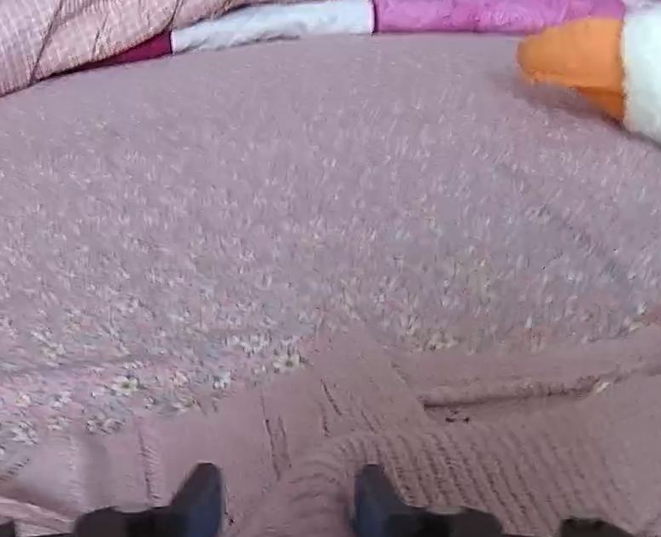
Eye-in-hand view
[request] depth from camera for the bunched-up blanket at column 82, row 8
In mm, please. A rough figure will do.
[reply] Roughly 763 mm.
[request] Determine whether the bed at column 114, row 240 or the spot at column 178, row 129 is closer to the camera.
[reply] The bed at column 114, row 240 is closer to the camera.
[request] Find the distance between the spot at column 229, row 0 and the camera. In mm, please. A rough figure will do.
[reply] Its depth is about 828 mm.
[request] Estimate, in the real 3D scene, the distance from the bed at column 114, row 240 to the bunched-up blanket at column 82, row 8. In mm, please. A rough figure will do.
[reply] Best guess: 546 mm.
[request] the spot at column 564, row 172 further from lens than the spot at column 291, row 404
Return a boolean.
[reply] True
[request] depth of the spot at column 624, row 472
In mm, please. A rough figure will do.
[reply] Depth: 172 mm.
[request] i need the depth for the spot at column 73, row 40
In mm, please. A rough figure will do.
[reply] Roughly 764 mm from the viewpoint.
